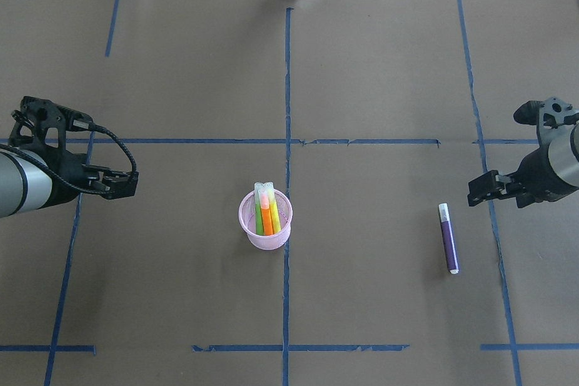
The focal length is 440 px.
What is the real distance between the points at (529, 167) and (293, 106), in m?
0.483
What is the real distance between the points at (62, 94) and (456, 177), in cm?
83.9
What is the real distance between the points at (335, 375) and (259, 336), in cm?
14.4
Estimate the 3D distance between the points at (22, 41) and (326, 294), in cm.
87.1
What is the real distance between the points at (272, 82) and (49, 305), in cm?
61.0
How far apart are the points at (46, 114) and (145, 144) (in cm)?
37.4
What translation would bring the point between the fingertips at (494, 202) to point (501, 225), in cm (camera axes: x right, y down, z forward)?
5.5, 4.6, 9.1
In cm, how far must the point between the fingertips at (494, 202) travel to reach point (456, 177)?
13.7
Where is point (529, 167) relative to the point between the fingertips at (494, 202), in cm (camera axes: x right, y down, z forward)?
-1.1, -5.1, -13.3
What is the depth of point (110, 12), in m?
1.017
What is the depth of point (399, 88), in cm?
94.5
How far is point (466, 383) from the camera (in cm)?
73.8
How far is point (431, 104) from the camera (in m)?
0.935
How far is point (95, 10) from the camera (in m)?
1.019
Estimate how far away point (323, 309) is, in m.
0.781
